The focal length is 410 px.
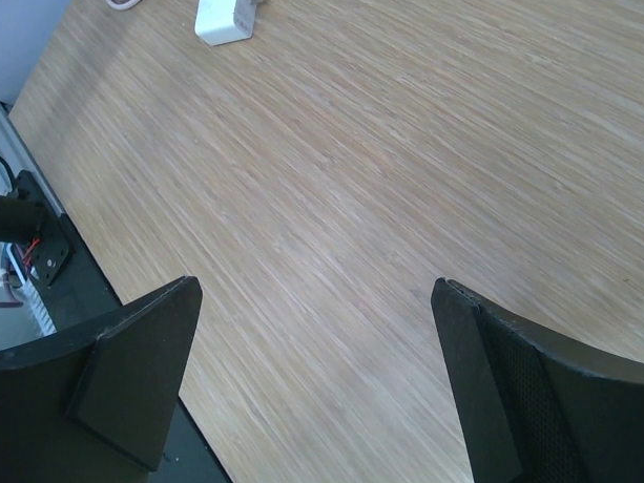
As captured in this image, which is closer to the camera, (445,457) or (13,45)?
(445,457)

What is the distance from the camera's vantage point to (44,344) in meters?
0.082

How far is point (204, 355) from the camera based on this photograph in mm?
411

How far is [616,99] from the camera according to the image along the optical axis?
0.273 metres

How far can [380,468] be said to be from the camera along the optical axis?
0.313 metres

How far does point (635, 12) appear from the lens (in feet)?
0.903

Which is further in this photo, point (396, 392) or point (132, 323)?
point (396, 392)

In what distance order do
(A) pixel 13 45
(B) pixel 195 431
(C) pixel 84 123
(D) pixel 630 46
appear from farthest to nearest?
(A) pixel 13 45
(C) pixel 84 123
(B) pixel 195 431
(D) pixel 630 46

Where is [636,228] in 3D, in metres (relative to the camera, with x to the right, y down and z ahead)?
(0.200, -0.008, 0.258)

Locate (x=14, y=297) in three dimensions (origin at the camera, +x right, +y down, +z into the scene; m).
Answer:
(-0.446, 0.081, 0.591)

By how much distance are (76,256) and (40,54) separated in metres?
0.432

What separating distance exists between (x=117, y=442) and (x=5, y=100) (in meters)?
0.874

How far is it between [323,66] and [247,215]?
16.2 centimetres

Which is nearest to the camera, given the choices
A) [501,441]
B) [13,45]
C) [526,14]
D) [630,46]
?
[501,441]

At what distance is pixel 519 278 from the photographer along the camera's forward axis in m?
0.286

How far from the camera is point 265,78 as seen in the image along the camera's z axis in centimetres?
42.5

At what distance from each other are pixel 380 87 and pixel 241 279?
22.1 centimetres

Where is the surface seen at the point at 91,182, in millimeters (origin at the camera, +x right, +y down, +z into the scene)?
(-307, -79, 545)

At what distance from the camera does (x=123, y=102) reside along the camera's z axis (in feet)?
1.762

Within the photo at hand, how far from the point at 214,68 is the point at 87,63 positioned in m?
0.263

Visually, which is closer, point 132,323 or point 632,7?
point 132,323

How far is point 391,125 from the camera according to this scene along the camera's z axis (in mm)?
349

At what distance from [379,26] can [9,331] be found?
632mm
